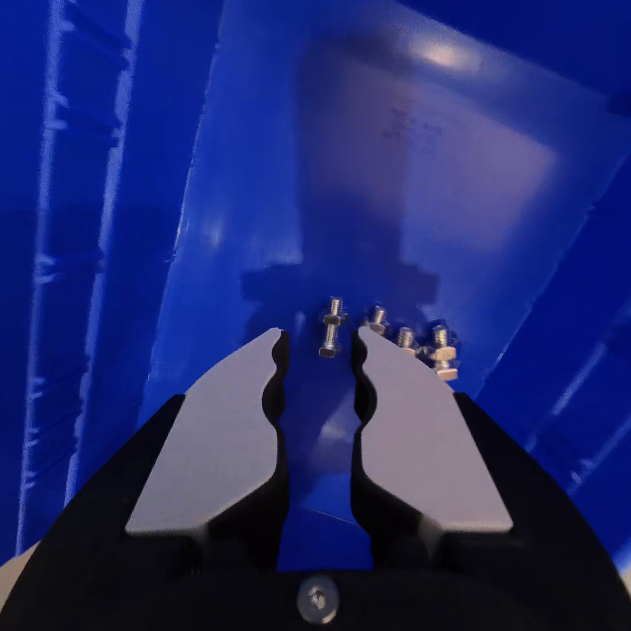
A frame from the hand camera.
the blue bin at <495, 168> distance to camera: 16.8 centimeters.
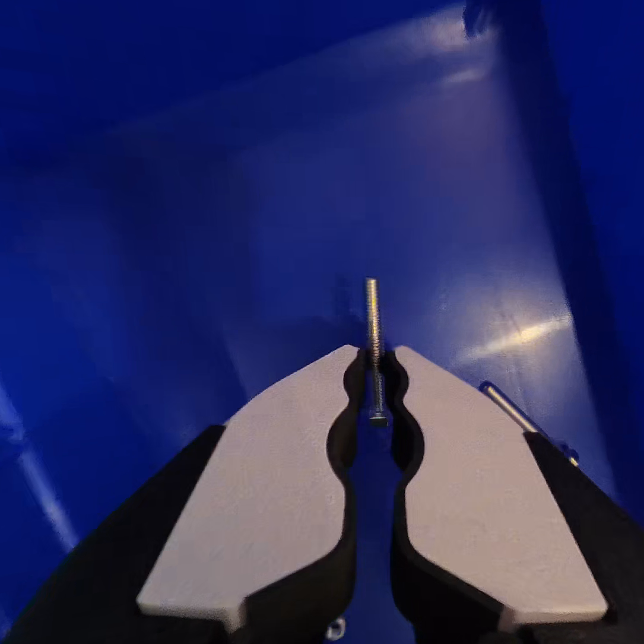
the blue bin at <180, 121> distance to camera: 18.0 centimeters.
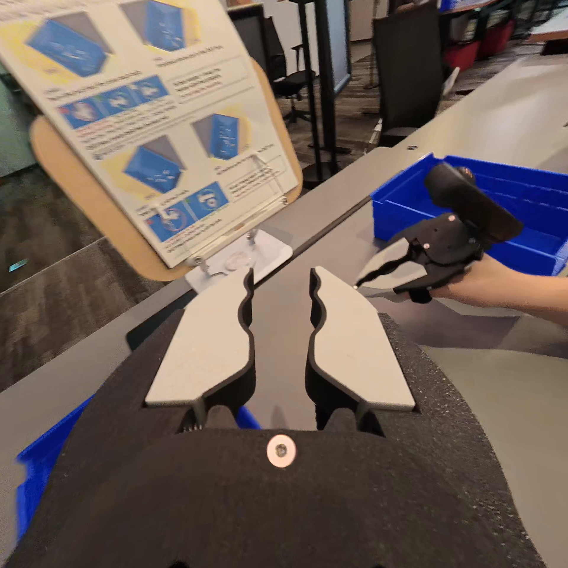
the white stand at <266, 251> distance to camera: 56.7 centimeters.
